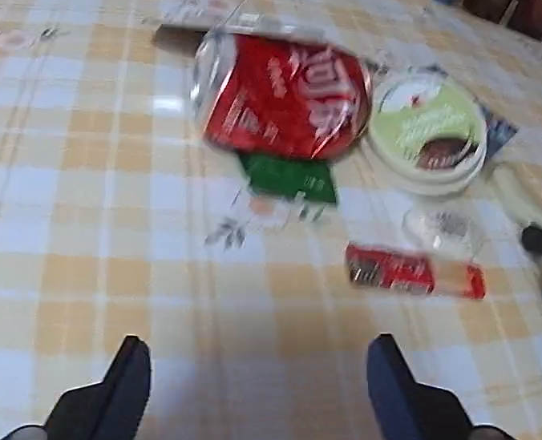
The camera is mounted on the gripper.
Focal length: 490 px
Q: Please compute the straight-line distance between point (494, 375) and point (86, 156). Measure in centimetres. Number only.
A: 24.8
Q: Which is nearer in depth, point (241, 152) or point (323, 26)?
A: point (241, 152)
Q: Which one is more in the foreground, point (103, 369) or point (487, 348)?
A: point (103, 369)
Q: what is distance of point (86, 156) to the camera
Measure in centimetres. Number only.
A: 25.3
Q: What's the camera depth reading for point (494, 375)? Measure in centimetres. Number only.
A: 23.3
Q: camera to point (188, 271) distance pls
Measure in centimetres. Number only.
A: 22.6
